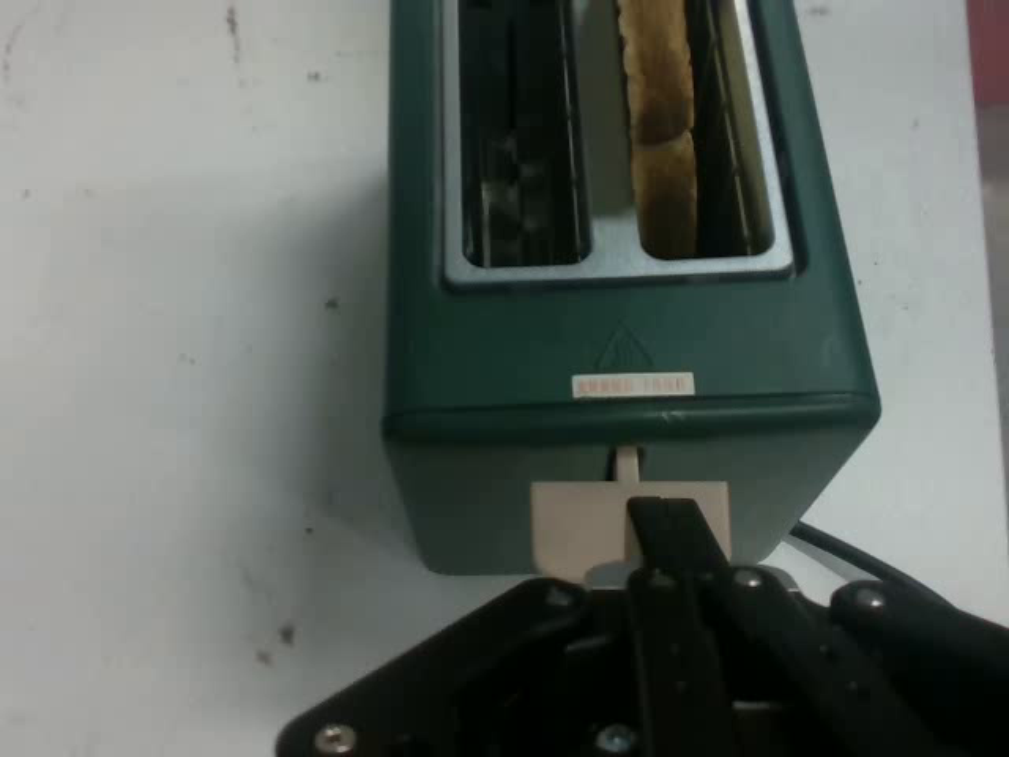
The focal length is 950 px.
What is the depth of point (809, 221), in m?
0.258
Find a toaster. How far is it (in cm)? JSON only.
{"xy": [631, 338], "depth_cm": 24.2}
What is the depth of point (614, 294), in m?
0.247
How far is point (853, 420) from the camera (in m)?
0.238
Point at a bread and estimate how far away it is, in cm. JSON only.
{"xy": [661, 111], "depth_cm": 23.5}
